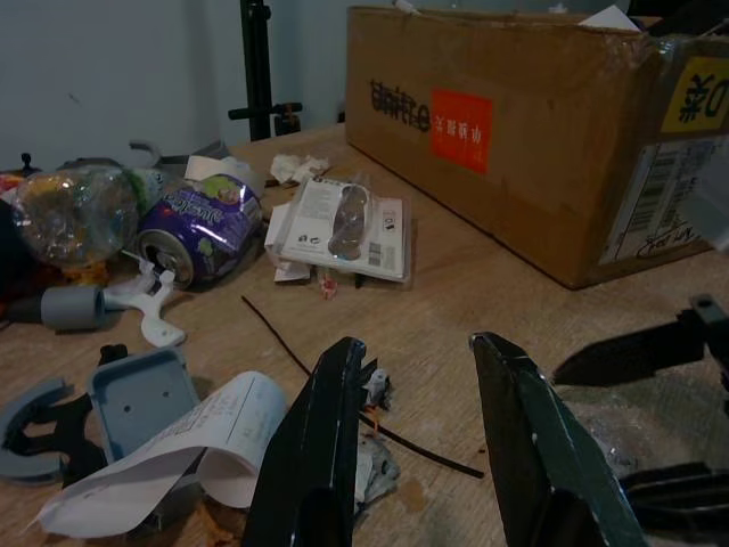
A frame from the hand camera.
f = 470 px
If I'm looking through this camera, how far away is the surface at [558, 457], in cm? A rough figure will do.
7

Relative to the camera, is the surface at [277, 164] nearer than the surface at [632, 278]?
No.

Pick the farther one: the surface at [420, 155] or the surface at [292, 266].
surface at [420, 155]

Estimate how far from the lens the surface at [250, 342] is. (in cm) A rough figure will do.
30

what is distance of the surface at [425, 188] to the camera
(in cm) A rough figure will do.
52

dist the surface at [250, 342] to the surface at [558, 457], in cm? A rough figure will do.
25

